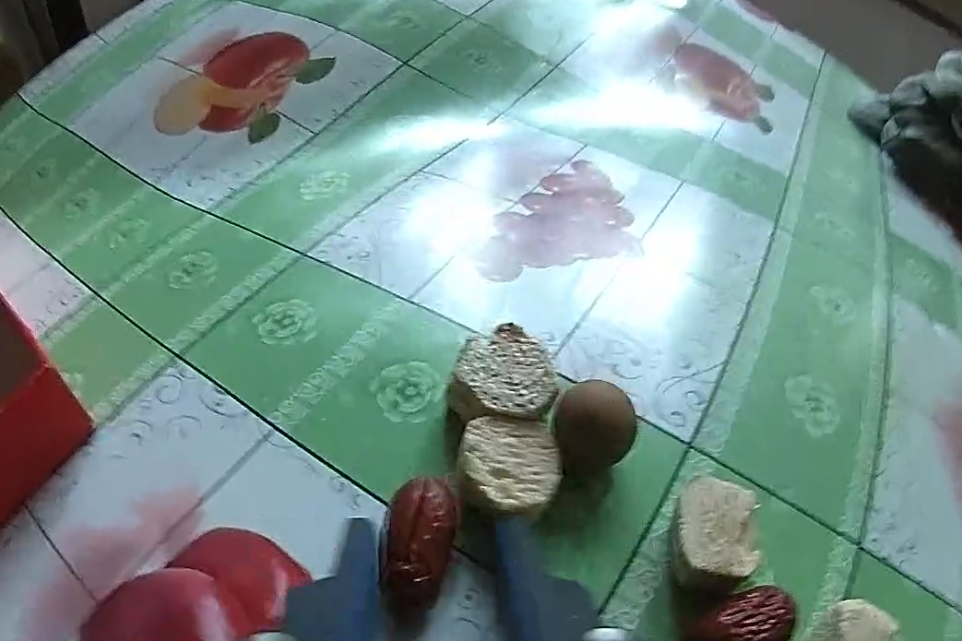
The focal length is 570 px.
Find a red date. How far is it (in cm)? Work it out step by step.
Position in the image: (422, 511)
Edge pixels: (413, 614), (425, 476)
Size in the image = sqrt((425 - 413)^2 + (614 - 476)^2) = 139 px
Physical size ≈ 3.1 cm
Distance from the camera = focal length * physical size / size in the image = 570 * 3.1 / 139 = 12.7 cm
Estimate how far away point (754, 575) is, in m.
0.120
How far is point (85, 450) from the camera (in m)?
0.147
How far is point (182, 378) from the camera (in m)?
0.163
